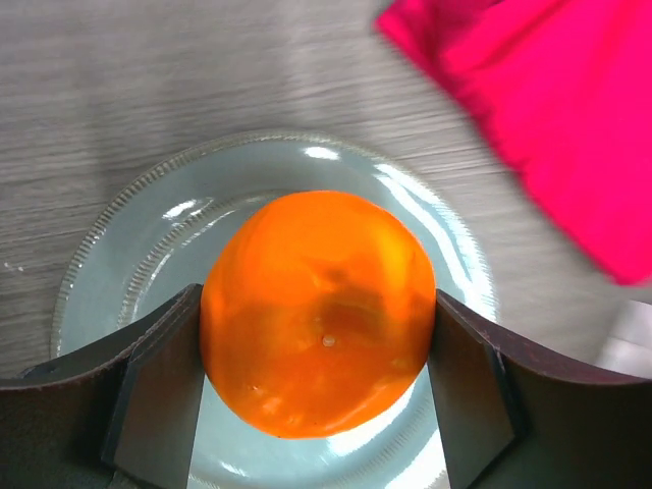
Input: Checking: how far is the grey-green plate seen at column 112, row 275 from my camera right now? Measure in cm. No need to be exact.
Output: 18 centimeters
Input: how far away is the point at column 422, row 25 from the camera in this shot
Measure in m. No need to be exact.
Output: 0.19 meters
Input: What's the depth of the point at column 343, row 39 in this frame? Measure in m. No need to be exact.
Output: 0.20 meters
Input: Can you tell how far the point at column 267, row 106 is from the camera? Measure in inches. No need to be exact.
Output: 8 inches
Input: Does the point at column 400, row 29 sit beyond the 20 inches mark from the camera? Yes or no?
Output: no
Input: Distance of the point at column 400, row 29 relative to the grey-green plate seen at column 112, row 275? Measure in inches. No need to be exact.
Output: 7 inches
